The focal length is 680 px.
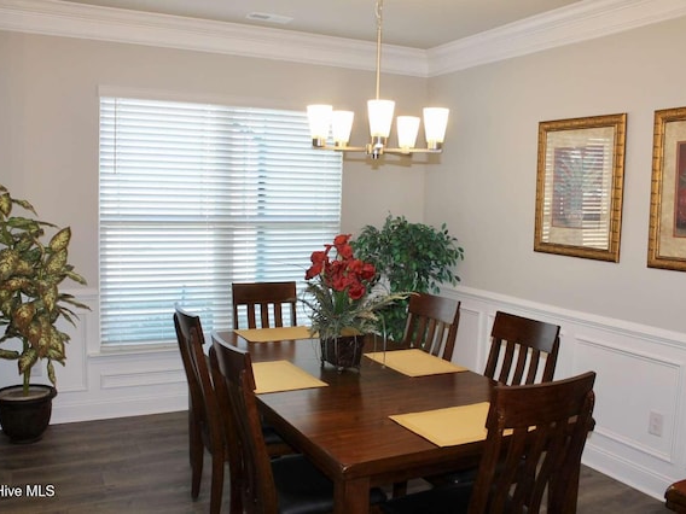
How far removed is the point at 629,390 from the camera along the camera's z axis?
12.4 feet

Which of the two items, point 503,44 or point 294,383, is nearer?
point 294,383

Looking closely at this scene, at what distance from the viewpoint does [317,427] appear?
90.8 inches

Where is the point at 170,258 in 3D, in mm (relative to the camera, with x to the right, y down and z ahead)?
(-1184, 12, 4689)

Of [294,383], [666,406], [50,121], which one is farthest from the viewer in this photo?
[50,121]

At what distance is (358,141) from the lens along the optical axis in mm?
5272

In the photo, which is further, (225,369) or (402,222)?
(402,222)

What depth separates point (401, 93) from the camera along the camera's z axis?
5.34 m

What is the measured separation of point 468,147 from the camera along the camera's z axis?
5.00m

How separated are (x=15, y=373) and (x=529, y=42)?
12.7 ft

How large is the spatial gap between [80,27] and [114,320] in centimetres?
190

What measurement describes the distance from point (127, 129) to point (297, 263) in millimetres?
1537

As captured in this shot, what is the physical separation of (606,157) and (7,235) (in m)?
3.39

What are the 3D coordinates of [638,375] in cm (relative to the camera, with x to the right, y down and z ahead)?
(160, 64, 372)

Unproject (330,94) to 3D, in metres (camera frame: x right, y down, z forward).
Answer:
(-0.09, -1.20, 5.07)

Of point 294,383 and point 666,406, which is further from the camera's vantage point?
point 666,406

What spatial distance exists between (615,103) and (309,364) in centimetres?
226

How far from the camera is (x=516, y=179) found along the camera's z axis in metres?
4.57

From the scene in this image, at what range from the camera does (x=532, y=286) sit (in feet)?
14.5

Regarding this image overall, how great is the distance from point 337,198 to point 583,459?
2490mm

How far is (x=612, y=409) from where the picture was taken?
3.87m

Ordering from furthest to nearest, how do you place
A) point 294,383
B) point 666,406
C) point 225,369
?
1. point 666,406
2. point 294,383
3. point 225,369

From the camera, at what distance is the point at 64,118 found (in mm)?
4304
